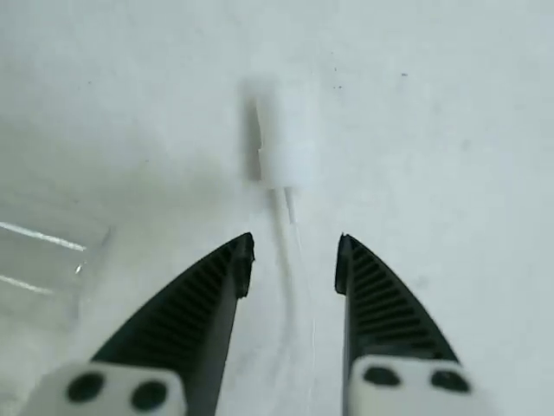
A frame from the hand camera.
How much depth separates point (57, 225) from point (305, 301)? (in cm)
2.6
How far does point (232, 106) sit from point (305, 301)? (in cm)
10.1
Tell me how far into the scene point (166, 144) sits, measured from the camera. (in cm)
17.5
